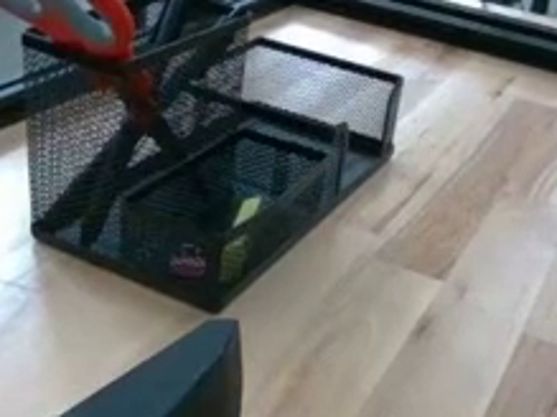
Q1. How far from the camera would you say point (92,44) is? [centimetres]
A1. 32.9cm

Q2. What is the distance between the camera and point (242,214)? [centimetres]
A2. 36.6cm

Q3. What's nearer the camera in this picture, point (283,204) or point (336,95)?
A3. point (283,204)

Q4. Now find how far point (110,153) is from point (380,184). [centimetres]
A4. 15.7cm

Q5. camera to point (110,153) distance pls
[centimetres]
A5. 37.5cm

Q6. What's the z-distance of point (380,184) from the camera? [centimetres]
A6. 46.0cm

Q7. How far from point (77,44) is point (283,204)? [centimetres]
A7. 10.9cm

